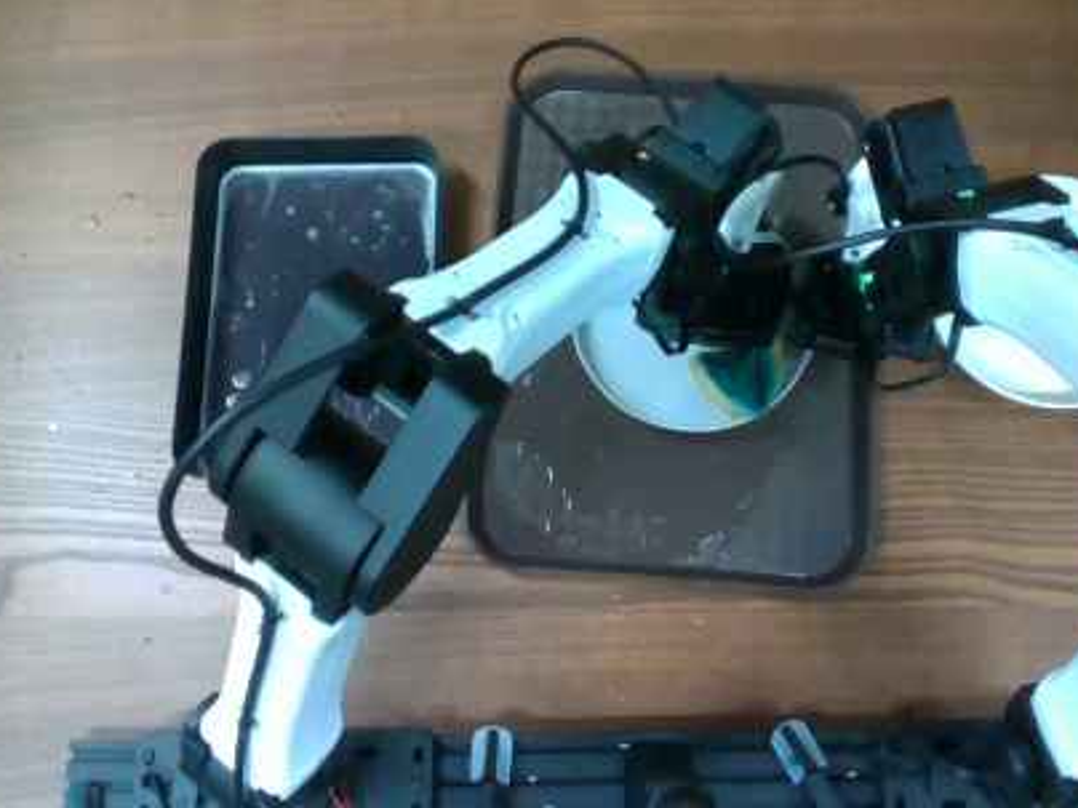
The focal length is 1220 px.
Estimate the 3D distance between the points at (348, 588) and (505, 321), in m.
0.131
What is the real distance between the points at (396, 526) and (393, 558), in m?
0.013
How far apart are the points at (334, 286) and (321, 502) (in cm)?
9.0
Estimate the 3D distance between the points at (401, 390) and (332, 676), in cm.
19.1
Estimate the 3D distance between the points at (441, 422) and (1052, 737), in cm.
40.9
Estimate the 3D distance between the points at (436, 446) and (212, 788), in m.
0.337
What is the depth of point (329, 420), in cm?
53.5
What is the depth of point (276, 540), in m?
0.518
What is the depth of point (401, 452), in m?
0.492
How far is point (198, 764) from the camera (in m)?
0.688
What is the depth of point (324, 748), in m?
0.682
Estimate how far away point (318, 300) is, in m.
0.500
